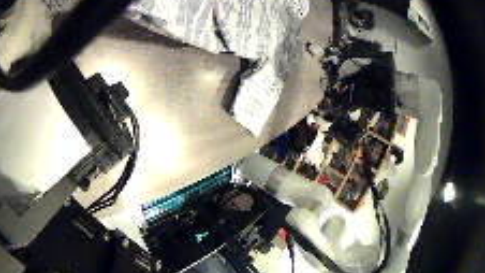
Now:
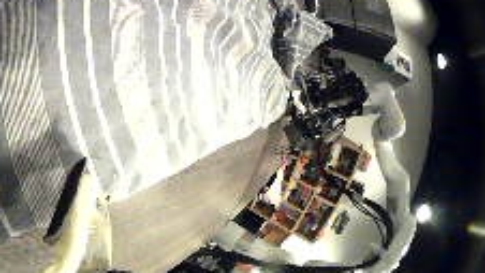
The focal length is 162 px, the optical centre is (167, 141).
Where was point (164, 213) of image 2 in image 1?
[182, 92]
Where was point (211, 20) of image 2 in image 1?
out of view
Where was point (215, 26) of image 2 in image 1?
out of view
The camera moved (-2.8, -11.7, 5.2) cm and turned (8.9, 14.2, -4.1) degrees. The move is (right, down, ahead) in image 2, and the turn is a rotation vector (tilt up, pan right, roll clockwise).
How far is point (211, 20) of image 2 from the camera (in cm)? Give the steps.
Match in image 1: out of view, so can't triangulate
Estimated depth ~ 11.4 cm
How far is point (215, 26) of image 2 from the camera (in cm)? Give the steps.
Match in image 1: out of view, so can't triangulate
Estimated depth ~ 11.9 cm
